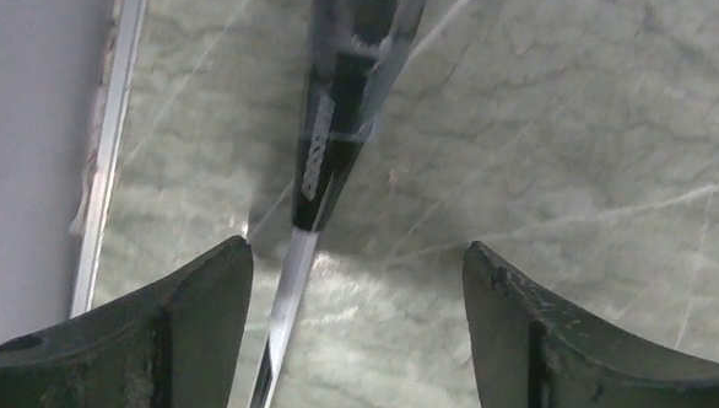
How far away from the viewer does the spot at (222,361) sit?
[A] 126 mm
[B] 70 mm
A
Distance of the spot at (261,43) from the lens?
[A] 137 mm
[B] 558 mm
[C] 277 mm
A
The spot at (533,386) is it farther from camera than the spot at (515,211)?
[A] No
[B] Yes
A
